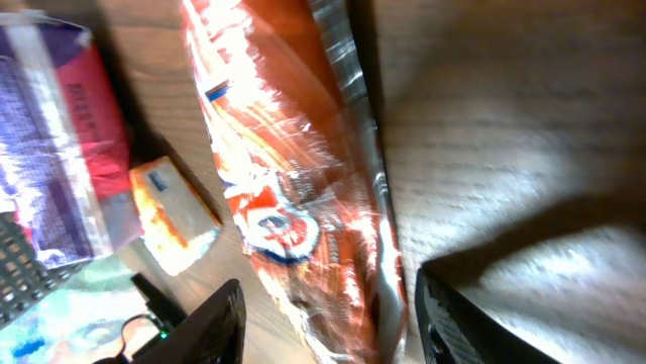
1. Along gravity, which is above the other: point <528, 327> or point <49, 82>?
Point <49, 82>.
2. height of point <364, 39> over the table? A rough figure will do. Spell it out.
Zero centimetres.
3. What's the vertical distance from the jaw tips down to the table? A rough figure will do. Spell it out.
Two centimetres.
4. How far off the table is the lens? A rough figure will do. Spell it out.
Six centimetres.
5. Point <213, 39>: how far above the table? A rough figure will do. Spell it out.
Two centimetres.
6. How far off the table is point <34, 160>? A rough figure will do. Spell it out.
Five centimetres.
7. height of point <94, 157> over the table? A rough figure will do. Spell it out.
Three centimetres.
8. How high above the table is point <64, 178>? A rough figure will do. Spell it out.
Five centimetres.
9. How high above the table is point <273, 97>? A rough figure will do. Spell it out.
Two centimetres.
